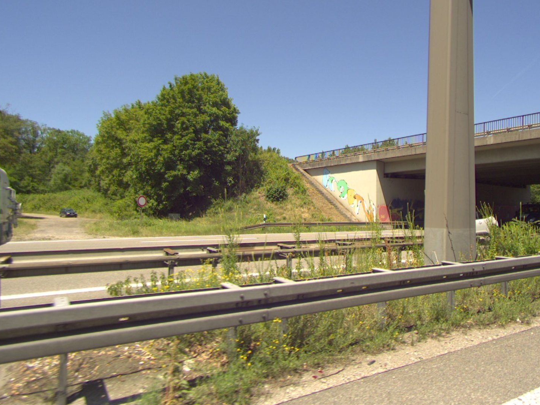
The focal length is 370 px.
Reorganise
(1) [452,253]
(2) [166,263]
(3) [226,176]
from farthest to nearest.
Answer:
(3) [226,176] > (1) [452,253] > (2) [166,263]

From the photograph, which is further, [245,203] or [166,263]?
[245,203]

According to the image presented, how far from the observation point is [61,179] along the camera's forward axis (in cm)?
1048

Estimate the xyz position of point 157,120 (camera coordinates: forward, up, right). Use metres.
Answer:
(36.13, 7.73, -10.92)

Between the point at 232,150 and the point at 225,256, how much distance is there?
30.8 meters

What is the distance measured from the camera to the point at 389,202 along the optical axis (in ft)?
117

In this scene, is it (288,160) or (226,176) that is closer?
(226,176)

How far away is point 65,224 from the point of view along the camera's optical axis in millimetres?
10505

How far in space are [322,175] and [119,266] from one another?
36.3m

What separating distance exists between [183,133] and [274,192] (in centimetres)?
999

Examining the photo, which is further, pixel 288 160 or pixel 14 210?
pixel 288 160

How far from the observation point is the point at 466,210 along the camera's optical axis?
6670 mm

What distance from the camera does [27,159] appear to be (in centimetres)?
1008

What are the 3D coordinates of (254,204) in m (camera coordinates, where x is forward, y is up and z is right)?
(35.37, -0.18, -1.49)

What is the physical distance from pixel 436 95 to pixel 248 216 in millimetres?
27520

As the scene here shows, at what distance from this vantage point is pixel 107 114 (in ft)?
153

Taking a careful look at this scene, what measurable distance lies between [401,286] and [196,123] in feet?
110

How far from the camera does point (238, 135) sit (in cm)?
3660

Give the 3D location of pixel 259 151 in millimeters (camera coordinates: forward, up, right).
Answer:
(42682, 5610, -1262)

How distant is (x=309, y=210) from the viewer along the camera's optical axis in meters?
34.3

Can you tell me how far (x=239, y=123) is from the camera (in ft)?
124

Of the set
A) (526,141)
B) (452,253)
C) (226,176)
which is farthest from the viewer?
(226,176)

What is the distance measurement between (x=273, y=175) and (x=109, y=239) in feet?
74.1
